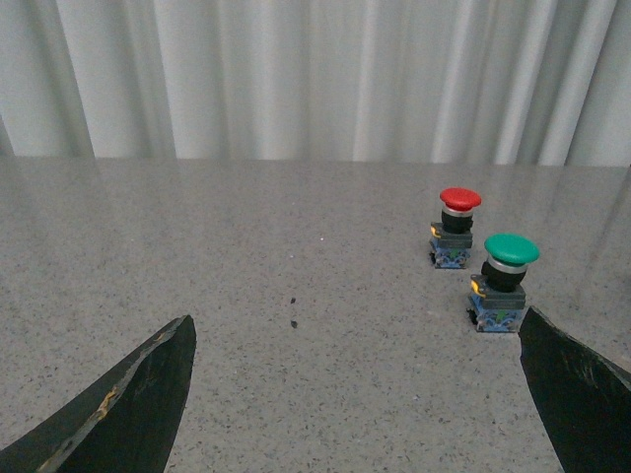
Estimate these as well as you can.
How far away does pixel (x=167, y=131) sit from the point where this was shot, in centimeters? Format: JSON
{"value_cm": 71}

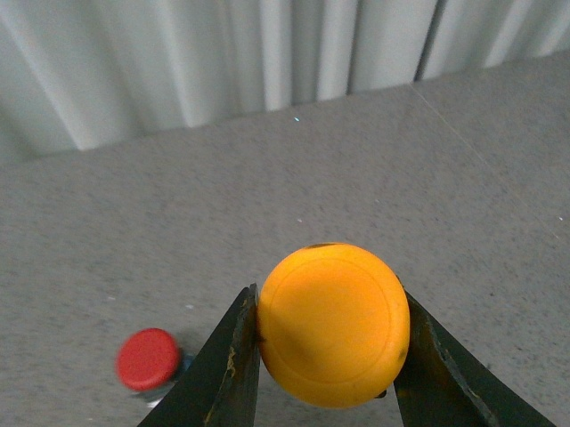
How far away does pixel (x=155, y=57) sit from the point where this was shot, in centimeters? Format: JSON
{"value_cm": 43}

